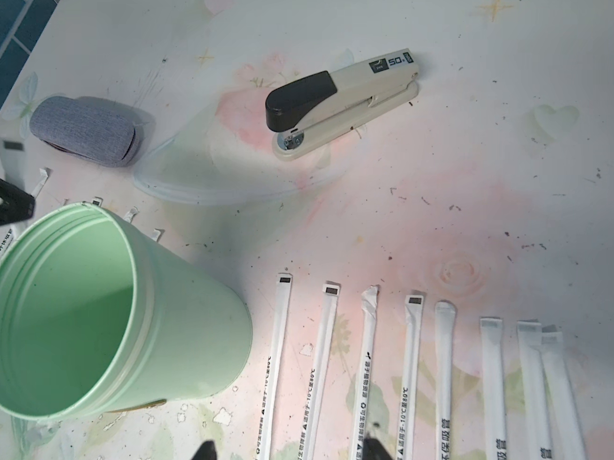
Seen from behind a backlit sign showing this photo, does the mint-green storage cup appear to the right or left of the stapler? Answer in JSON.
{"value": "right"}
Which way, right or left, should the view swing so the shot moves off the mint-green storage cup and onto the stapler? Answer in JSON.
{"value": "right"}
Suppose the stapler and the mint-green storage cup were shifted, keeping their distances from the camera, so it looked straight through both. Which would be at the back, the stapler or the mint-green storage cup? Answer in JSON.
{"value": "the stapler"}
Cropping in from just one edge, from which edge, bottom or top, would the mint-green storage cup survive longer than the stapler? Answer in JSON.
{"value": "top"}
